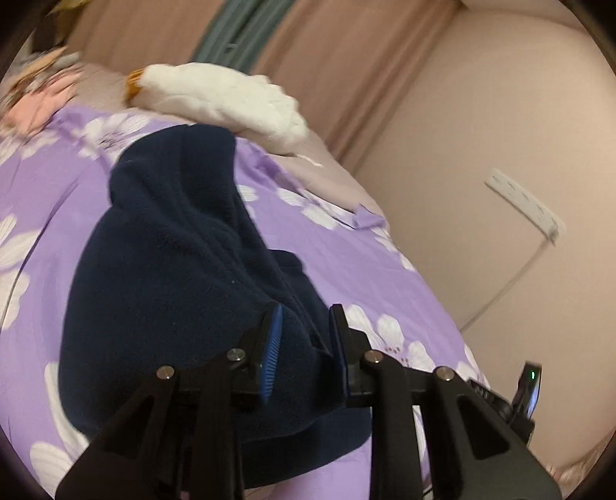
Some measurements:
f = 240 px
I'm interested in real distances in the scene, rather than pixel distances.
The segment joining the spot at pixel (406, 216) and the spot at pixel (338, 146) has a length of 62 cm.
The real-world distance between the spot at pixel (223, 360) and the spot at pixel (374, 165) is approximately 148 cm.
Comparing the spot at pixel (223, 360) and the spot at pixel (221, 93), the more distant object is the spot at pixel (221, 93).
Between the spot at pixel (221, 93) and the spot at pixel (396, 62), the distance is 121 cm.
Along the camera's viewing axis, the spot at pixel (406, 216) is 109 cm out.
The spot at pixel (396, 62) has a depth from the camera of 102 cm.
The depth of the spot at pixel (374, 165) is 136 cm.
